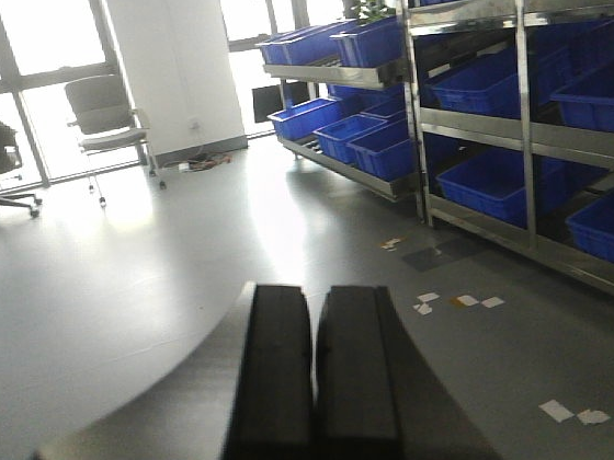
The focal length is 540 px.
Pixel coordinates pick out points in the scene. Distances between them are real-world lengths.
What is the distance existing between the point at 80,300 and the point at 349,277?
118.8 centimetres

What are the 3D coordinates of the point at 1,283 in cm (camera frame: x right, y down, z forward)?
(-153.4, 26.6, 273.5)

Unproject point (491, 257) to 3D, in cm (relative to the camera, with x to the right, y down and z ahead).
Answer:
(72.8, 10.9, 216.3)

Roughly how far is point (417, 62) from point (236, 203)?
5.061ft

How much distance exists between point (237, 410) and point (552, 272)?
2.113 meters

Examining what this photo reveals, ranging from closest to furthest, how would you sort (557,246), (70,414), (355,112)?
(70,414)
(557,246)
(355,112)

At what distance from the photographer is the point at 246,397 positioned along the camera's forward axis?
8.2cm

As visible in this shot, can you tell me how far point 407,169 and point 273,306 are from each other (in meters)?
2.529

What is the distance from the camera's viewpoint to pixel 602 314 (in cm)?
171.4

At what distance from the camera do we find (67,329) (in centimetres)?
217.0

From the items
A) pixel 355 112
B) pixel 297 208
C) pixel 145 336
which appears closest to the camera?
pixel 145 336

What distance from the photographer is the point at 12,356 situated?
2.034 meters

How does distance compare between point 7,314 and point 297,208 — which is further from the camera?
point 297,208

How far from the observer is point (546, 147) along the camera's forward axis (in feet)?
5.613

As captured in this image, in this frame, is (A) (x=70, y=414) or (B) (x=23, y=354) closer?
(A) (x=70, y=414)

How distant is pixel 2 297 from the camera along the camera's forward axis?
2566mm

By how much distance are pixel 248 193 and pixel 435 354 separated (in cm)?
211.0

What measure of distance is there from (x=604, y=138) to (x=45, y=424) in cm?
180.2

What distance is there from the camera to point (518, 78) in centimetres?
188.7

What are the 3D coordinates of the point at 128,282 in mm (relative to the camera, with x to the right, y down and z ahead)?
(-820, 239, 2504)

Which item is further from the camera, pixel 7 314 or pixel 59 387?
pixel 7 314

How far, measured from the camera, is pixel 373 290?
0.111 meters

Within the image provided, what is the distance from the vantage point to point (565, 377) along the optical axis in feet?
4.875
